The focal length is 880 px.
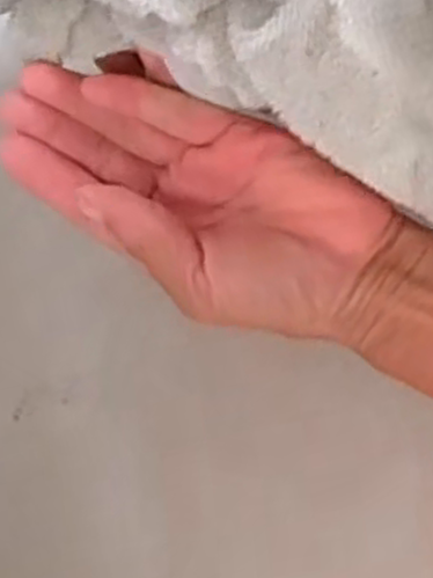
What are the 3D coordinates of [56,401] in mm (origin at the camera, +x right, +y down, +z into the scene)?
(-75, 52, 428)

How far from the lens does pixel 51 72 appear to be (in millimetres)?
314

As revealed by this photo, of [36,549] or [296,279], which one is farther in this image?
[36,549]

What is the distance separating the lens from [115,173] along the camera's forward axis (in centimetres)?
33.8

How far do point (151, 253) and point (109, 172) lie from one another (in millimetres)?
41

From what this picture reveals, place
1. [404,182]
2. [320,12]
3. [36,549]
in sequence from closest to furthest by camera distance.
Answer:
[320,12], [404,182], [36,549]

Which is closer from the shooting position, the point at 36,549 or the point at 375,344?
the point at 375,344

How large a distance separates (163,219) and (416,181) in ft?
0.29

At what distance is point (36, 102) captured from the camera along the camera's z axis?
0.32m

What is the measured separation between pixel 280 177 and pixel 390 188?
0.04m

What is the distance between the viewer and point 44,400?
42.9cm

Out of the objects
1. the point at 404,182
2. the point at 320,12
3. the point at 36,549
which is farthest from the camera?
the point at 36,549

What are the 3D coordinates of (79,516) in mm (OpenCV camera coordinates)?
(-62, 101, 419)

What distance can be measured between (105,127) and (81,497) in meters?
0.18

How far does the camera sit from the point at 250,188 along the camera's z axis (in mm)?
333

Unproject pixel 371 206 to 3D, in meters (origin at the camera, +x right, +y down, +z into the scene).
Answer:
(0.056, -0.030, 0.317)

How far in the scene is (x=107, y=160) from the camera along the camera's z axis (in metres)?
0.34

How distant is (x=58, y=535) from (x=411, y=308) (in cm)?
20.3

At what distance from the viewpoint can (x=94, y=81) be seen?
31.4cm

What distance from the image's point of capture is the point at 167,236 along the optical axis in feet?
1.04

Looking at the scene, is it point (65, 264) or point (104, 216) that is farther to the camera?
point (65, 264)

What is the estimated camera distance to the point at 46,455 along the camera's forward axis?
42.5 cm

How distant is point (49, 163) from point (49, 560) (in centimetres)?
18.8
